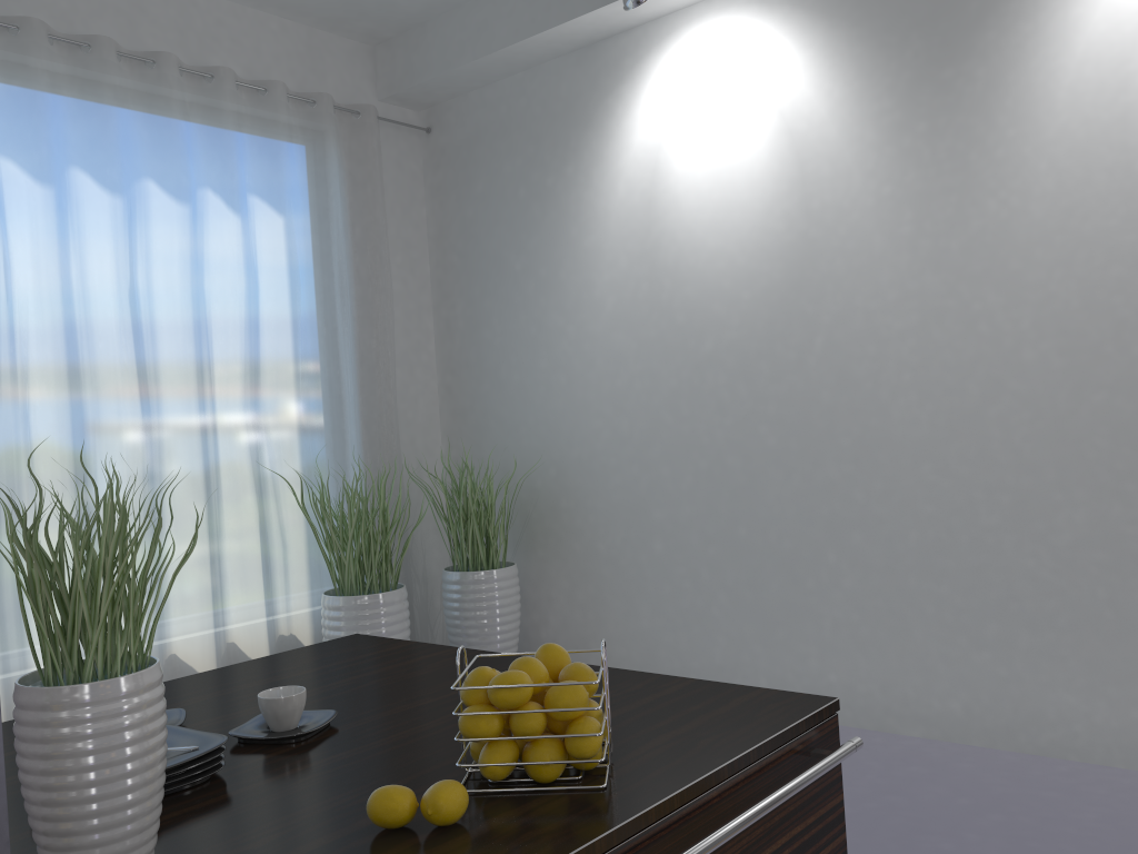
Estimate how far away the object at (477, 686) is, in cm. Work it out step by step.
Endpoints: (481, 665), (469, 707)
True size ≈ 5.9 cm
Apparent size = √((481 − 469)² + (707 − 665)²) = 44 px
Focal length ≈ 990 px
Distance = focal length × true size ÷ apparent size = 990 × 5.9 ÷ 44 = 132.8 cm
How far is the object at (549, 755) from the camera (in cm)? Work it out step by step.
Endpoints: (545, 737), (545, 783)
True size ≈ 6.2 cm
Apparent size = 783 − 737 = 46 px
Distance = focal length × true size ÷ apparent size = 990 × 6.2 ÷ 46 = 133.4 cm
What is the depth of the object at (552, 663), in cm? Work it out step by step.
Endpoints: (537, 648), (558, 680)
True size ≈ 5.6 cm
Apparent size = √((558 − 537)² + (680 − 648)²) = 38 px
Distance = focal length × true size ÷ apparent size = 990 × 5.6 ÷ 38 = 145.9 cm
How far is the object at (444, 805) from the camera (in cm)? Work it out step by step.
Endpoints: (420, 802), (468, 802)
True size ≈ 5.9 cm
Apparent size = 468 − 420 = 48 px
Distance = focal length × true size ÷ apparent size = 990 × 5.9 ÷ 48 = 121.7 cm
